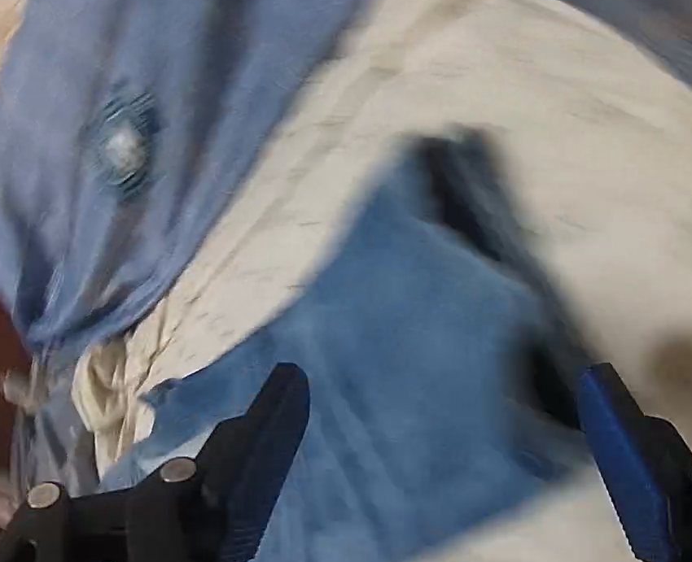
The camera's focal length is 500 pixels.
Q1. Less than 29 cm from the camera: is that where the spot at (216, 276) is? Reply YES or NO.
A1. NO

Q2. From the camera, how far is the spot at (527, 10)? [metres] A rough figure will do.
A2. 0.23 m

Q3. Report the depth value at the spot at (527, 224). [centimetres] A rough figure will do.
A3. 19 cm

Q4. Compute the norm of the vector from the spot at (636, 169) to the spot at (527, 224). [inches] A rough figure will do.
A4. 2 in

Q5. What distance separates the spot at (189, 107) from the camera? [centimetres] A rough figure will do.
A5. 53 cm

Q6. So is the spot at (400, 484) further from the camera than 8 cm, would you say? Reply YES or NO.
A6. YES

